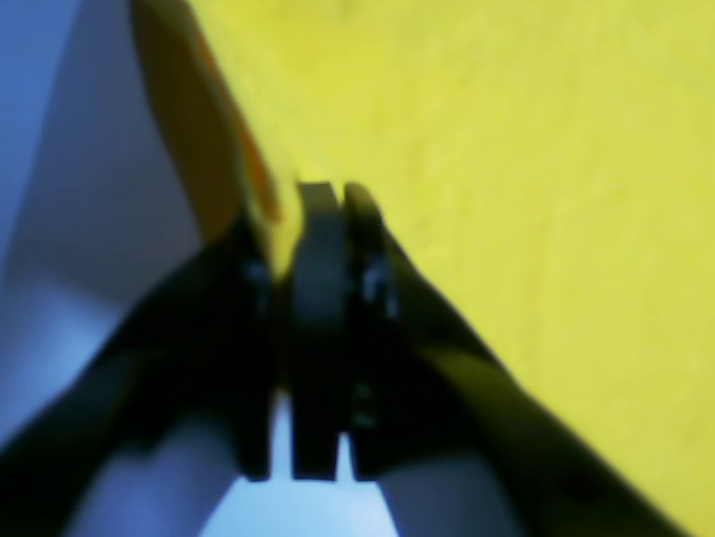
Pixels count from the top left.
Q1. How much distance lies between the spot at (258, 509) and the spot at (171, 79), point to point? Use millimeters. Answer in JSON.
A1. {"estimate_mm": 104}

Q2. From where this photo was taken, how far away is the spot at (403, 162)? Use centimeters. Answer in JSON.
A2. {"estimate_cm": 18.3}

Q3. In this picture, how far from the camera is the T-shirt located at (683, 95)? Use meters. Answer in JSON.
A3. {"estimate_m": 0.216}

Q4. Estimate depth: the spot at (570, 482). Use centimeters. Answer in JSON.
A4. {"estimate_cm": 6.4}

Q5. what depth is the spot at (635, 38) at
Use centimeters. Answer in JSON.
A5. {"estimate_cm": 21.3}

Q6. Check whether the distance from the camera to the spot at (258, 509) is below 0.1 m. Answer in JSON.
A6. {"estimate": false}

